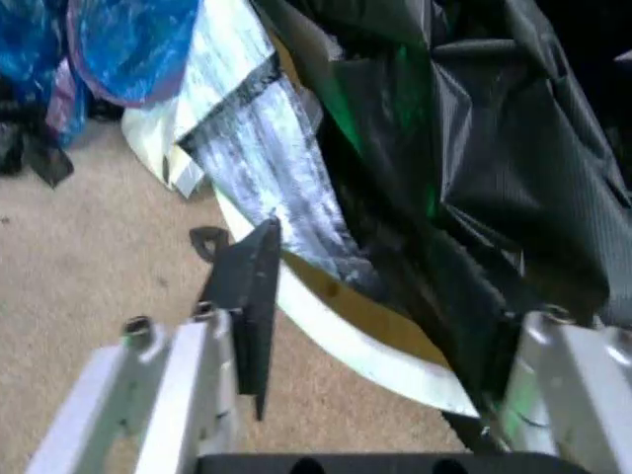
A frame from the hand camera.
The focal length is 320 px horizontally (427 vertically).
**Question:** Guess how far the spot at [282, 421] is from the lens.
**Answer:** approximately 39.8 centimeters

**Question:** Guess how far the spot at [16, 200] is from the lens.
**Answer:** approximately 41.3 centimeters

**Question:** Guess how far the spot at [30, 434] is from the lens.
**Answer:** approximately 29.8 centimeters

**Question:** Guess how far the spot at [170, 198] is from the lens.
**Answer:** approximately 52.4 centimeters

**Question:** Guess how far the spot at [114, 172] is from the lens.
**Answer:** approximately 50.5 centimeters

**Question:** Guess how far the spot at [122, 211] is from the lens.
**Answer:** approximately 47.3 centimeters

